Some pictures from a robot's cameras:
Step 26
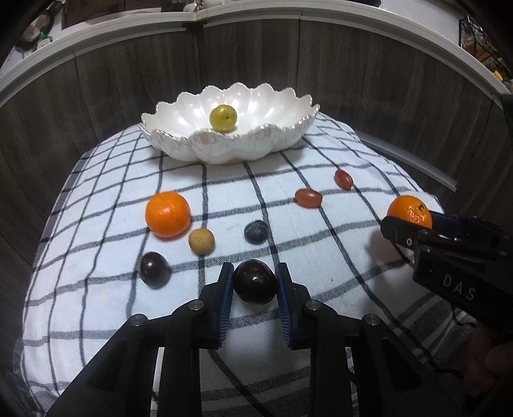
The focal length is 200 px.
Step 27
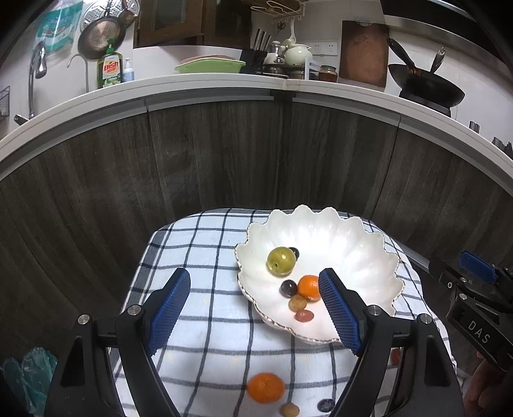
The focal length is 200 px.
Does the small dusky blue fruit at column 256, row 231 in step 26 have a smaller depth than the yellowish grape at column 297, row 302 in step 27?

yes

